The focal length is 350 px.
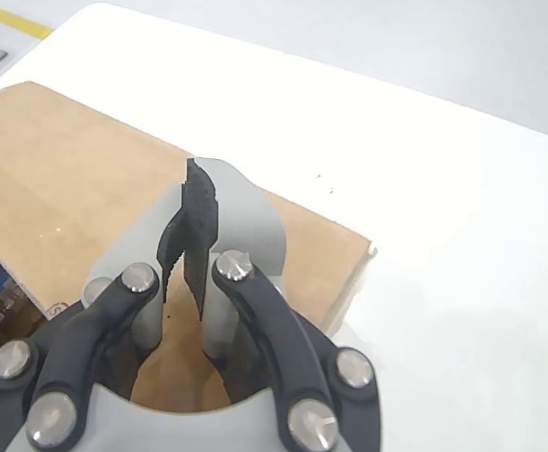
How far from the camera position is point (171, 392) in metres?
0.132

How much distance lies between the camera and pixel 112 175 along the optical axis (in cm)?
17.8

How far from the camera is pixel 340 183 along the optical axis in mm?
370

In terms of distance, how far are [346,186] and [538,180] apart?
16.7 cm

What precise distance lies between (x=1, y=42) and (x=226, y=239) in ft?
8.160

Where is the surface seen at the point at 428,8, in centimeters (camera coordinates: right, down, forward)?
(57.9, -80.4, 132.7)

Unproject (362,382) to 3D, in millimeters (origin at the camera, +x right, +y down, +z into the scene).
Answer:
(17, 31, 76)

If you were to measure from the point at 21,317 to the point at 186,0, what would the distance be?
1.779m

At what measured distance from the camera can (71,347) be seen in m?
0.065

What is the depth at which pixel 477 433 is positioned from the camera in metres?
0.279

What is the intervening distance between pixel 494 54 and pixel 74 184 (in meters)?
1.428

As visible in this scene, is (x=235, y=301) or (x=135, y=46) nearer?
(x=235, y=301)

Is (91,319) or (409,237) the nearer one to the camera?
(91,319)

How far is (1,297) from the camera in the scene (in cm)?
27.9

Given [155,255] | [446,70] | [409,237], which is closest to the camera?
[155,255]

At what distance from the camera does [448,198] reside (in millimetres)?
353

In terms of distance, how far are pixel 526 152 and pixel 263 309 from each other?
0.378 metres

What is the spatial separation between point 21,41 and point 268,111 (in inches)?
82.72

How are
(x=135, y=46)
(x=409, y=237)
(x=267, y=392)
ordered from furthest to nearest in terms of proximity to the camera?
(x=135, y=46) > (x=409, y=237) > (x=267, y=392)

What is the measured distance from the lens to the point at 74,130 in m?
0.205

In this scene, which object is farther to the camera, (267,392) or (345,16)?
(345,16)

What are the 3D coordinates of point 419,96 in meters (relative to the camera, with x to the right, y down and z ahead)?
(0.157, -0.142, 0.404)

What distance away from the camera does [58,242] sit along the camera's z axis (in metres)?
0.151
